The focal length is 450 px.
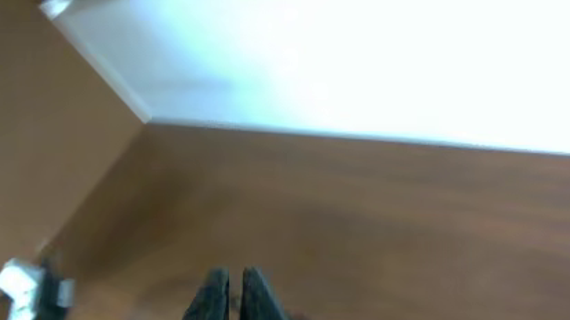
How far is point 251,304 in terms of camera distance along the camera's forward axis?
80mm

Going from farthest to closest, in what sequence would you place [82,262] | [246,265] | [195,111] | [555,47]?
1. [195,111]
2. [82,262]
3. [246,265]
4. [555,47]

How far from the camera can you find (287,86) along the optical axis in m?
0.80

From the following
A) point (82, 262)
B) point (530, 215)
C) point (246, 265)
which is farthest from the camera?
point (82, 262)

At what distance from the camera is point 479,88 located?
0.61 metres

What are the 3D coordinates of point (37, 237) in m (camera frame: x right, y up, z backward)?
(-0.585, -0.186, -1.012)

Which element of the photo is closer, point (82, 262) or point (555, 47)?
point (555, 47)

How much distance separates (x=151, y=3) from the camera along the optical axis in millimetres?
788

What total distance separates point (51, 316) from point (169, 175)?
0.66 meters

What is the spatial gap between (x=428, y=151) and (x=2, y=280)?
60.6 centimetres

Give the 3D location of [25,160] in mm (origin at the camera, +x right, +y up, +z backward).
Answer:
(-596, -3, -969)

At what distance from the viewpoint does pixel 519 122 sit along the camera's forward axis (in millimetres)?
625

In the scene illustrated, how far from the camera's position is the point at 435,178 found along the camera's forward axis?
0.69 meters

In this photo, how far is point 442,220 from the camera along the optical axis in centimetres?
64.5

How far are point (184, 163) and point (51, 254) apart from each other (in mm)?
373

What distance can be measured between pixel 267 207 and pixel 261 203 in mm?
18

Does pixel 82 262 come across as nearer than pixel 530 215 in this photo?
No

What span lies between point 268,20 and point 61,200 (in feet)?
2.33

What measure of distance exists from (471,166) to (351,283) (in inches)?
9.61

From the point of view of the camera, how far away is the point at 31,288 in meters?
0.34

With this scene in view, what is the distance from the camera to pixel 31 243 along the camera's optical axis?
1.00 meters

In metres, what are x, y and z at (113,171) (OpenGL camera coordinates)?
(-0.441, -0.031, -1.115)

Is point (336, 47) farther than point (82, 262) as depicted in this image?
No
